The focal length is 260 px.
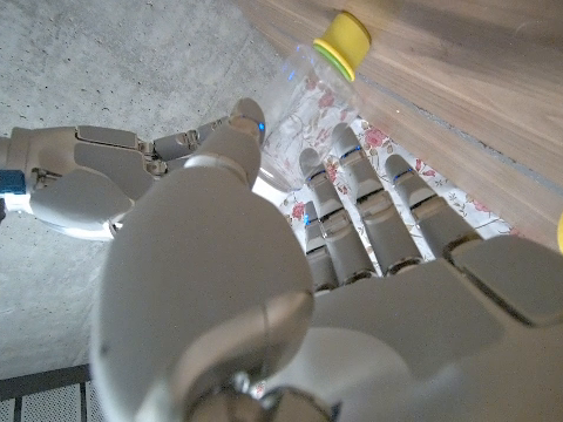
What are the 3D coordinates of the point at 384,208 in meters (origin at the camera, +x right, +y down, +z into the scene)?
(0.049, -0.001, 0.119)

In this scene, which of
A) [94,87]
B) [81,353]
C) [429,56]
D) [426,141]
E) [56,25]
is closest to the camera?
[429,56]

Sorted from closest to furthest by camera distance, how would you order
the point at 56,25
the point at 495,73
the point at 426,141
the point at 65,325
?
the point at 495,73, the point at 426,141, the point at 56,25, the point at 65,325

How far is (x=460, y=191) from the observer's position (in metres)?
0.48

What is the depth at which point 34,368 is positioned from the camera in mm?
1183

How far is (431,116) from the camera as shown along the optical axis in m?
0.30

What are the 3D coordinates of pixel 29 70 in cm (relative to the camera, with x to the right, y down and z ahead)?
(-55.0, -28.3, 63.9)

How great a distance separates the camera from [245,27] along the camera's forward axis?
0.78 m

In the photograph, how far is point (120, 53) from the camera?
68.8cm

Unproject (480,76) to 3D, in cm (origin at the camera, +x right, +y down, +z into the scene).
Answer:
(13.9, -8.6, 17.1)

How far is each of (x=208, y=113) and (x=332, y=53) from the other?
0.70 m

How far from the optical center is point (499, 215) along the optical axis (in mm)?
420

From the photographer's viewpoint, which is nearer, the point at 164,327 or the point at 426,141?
the point at 164,327

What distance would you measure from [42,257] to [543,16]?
1209 mm

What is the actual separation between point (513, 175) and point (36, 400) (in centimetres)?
171.0

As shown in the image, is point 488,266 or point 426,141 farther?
point 426,141

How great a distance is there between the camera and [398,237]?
10.7 cm

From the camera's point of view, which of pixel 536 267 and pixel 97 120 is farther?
pixel 97 120

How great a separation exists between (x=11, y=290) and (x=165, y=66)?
0.84m

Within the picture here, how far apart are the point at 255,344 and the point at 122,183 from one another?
0.23 m

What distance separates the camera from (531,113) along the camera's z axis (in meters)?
0.16

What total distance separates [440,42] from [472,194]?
1.202ft

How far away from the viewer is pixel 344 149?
5.56 inches
